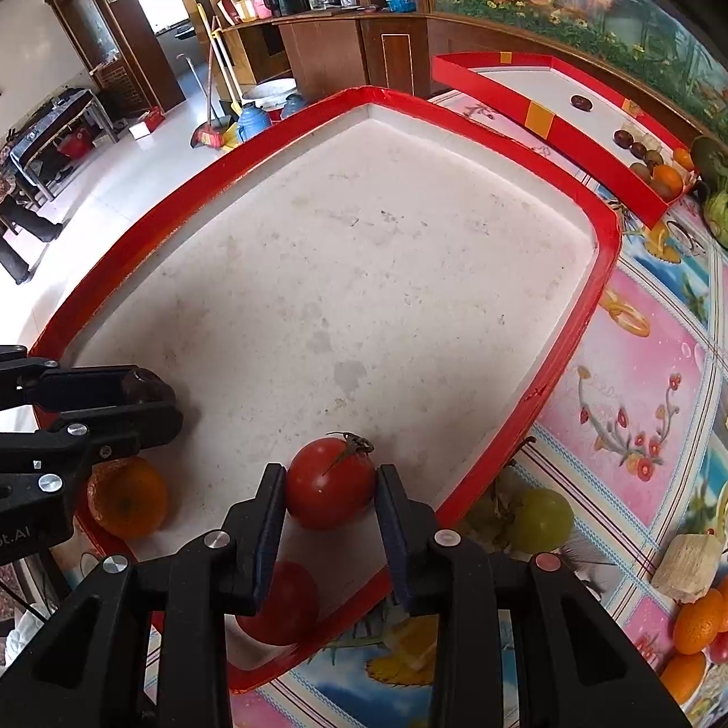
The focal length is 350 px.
**The tomato: how wide? Tell me briefly.**
I'd put it at 3 centimetres.

**what's the real distance the red tray near (593, 292) to the tomato near (330, 483)
Tell me briefly.**
I'd say 14 centimetres.

